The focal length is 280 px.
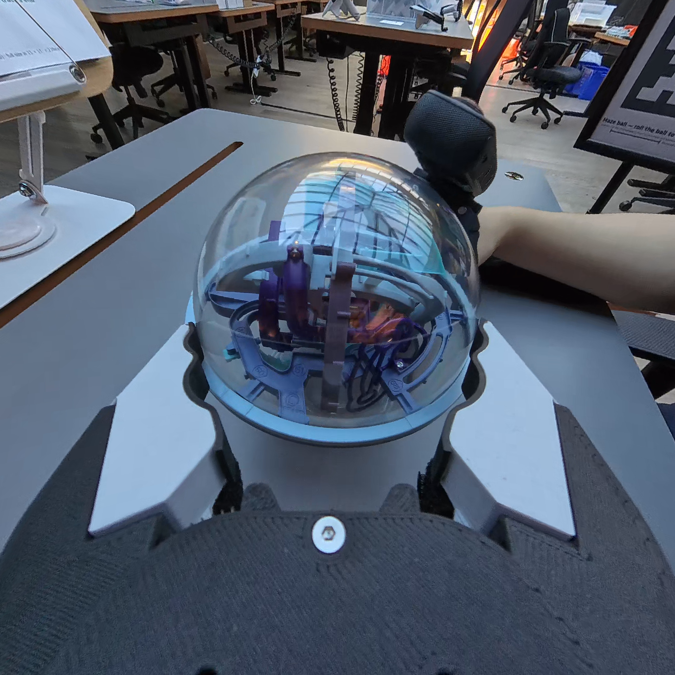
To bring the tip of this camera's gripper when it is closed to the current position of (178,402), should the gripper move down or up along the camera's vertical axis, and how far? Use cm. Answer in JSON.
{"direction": "down", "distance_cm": 3.3}

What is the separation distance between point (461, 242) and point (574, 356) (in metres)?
0.243

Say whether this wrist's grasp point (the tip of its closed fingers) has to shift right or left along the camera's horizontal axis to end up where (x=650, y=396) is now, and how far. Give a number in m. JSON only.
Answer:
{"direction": "right", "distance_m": 0.286}

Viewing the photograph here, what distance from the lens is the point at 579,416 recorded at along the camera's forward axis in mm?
241

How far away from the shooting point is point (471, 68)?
1508mm

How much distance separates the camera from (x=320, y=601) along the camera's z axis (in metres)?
0.043

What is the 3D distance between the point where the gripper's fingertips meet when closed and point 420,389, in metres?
0.060

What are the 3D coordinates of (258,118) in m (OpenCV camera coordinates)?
(-0.176, -0.491, 0.636)

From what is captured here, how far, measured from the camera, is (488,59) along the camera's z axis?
1.401m

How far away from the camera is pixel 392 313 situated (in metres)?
0.113

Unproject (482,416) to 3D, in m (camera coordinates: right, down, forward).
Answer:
(0.039, 0.022, 0.077)

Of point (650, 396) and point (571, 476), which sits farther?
point (650, 396)

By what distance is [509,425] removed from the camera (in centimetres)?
7.5

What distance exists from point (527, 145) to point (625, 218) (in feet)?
12.021

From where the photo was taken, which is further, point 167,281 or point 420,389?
point 167,281

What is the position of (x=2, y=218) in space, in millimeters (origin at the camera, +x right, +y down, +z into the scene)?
(-393, -139, 333)

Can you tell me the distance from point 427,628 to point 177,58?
355.8 centimetres

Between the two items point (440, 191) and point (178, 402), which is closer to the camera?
point (178, 402)

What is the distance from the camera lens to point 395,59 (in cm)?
185.4

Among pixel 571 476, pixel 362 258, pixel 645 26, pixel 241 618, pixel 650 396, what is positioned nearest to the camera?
pixel 241 618

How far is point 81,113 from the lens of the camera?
8.762 feet

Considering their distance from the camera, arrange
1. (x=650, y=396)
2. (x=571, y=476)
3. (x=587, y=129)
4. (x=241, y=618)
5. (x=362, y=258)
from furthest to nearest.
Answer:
(x=587, y=129) → (x=650, y=396) → (x=362, y=258) → (x=571, y=476) → (x=241, y=618)

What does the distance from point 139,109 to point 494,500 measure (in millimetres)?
3301

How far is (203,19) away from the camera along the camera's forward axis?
207.6 cm

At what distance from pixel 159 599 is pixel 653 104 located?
41.28 inches

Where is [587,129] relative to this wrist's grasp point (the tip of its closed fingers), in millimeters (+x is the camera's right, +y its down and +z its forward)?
(624, -504, 554)

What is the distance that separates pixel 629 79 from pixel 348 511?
101.9 cm
